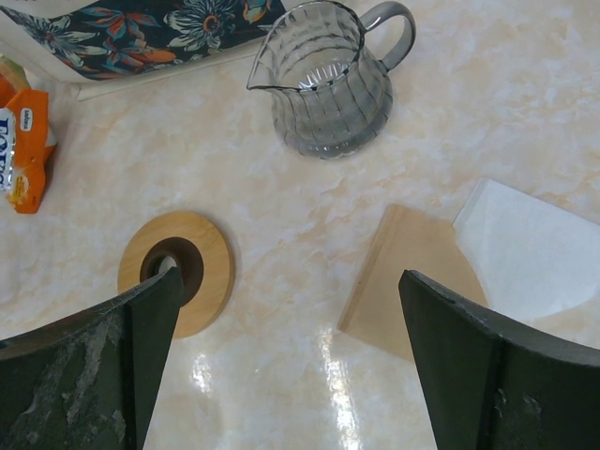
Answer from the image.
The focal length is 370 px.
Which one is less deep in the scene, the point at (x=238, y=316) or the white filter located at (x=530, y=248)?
white filter located at (x=530, y=248)

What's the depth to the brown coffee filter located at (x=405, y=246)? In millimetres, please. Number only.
299

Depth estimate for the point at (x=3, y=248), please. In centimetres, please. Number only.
42.3

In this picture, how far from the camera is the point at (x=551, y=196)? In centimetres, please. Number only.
28.3

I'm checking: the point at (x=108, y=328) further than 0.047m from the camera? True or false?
True.

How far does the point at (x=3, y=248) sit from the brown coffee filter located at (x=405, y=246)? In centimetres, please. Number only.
44.9

